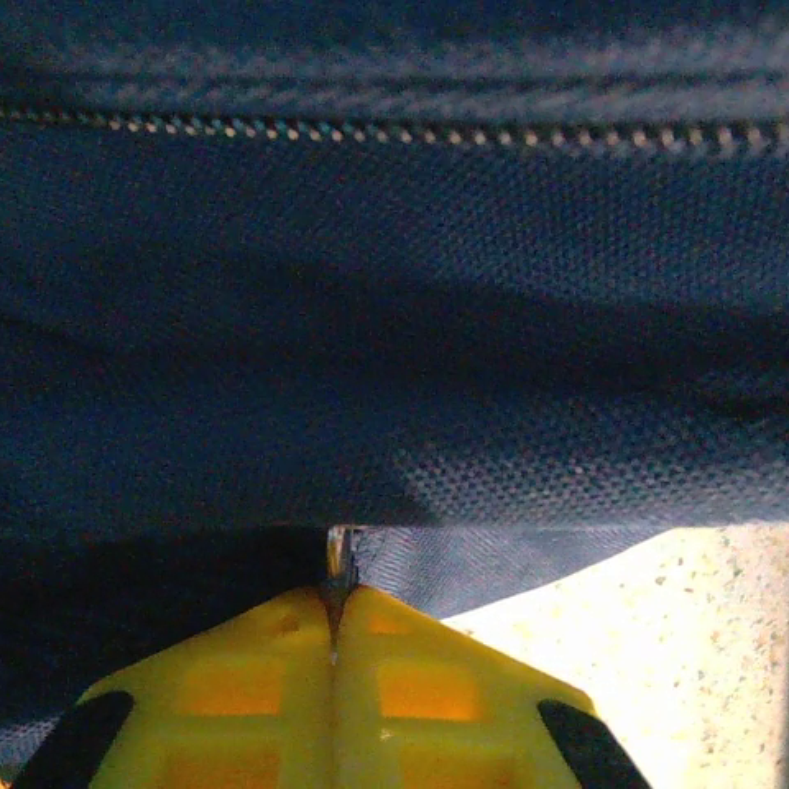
(1) What offset, measured in the gripper's frame, separates the fingertips from the zipper located at 710,132?
Solution: right: 3.8 cm, up: 6.7 cm and forward: 0.3 cm
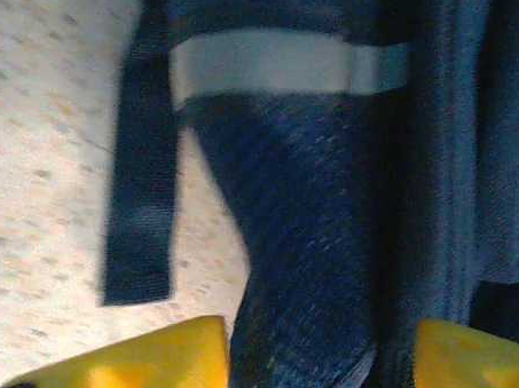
(2) What offset, measured in the gripper's frame, separates the fingertips from the dark strap located at 146,153?
Solution: left: 6.3 cm, up: 0.8 cm and forward: 7.8 cm
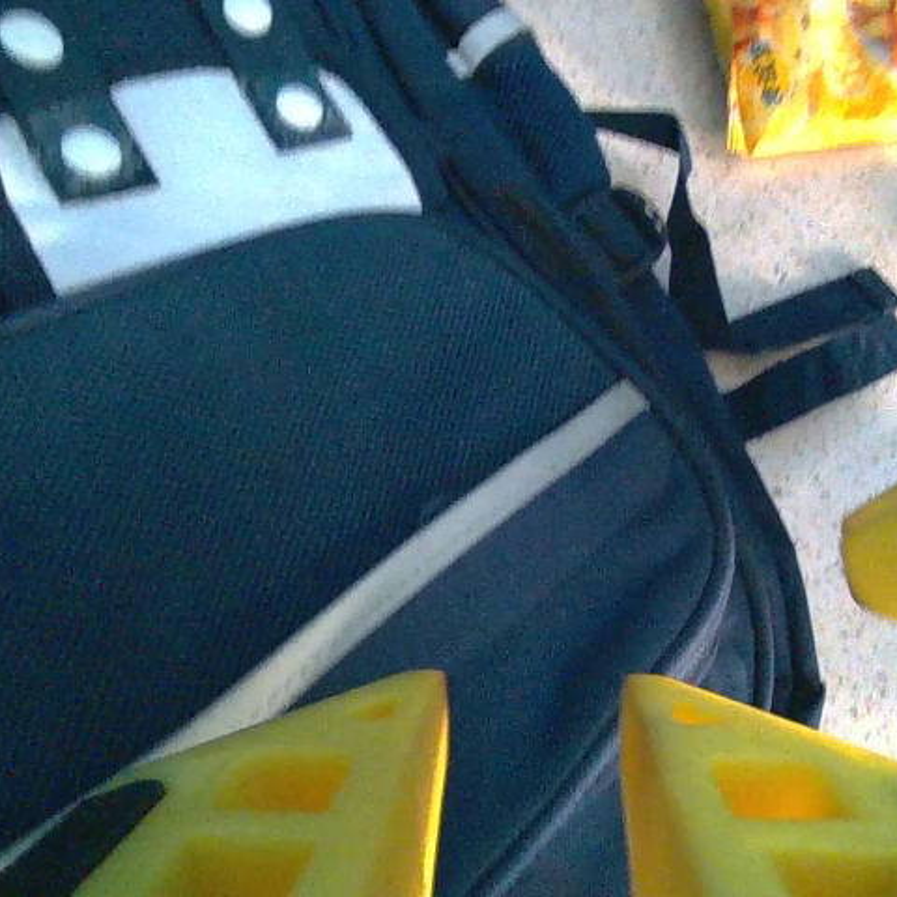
(3) What offset, measured in the gripper's frame, separates the fingertips from the backpack located at 322,393?
Solution: left: 4.7 cm, up: 1.1 cm and forward: 8.0 cm
